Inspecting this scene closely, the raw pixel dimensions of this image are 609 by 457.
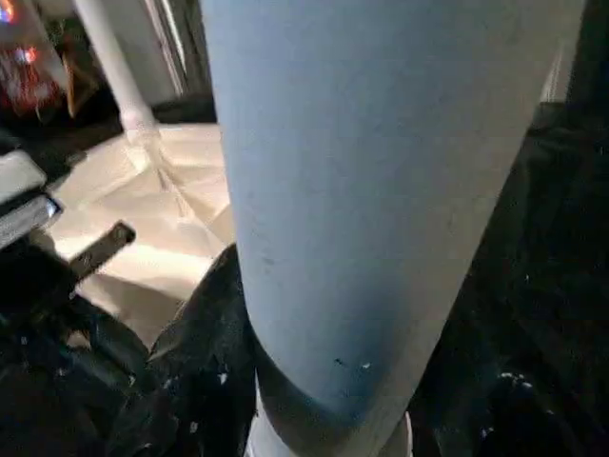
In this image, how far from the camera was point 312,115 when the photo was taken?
0.143ft

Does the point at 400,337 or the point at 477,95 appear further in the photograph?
the point at 400,337

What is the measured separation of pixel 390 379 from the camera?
7.0 centimetres

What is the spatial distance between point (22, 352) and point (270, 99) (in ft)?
0.71

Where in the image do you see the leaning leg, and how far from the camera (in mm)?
[371, 190], 47 mm

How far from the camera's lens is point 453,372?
0.230 ft

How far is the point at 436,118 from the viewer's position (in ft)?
0.14

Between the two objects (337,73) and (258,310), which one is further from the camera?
(258,310)

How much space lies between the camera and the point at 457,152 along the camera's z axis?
0.05 meters

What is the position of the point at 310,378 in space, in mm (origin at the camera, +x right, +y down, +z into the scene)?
(1, 28, 70)

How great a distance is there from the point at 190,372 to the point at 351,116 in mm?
44

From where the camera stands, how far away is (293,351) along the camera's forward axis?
0.07 metres

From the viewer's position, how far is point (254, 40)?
0.04 metres

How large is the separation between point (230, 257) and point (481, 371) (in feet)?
0.18

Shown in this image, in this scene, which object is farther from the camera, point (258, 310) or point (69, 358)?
point (69, 358)

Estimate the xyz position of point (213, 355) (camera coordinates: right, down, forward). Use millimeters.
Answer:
(-15, 21, 60)

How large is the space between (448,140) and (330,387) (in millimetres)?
49

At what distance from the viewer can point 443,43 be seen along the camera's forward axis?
38mm
